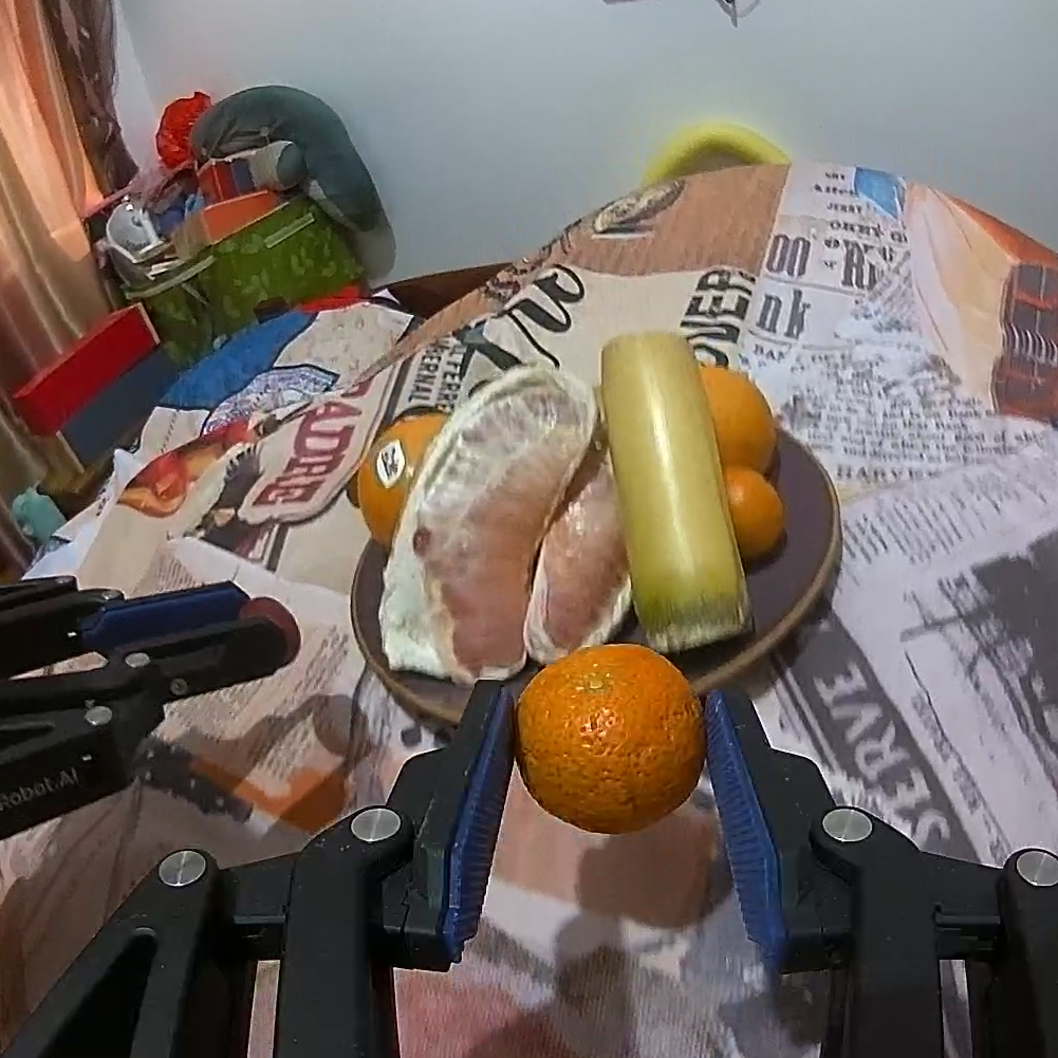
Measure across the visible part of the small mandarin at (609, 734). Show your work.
True size: about 3.5 cm
Edges: (604, 645), (616, 834)
Apparent size = sqrt((616 - 604)^2 + (834 - 645)^2) = 189 px
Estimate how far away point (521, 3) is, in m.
1.051
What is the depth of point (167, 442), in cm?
84.8
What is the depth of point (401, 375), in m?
0.403
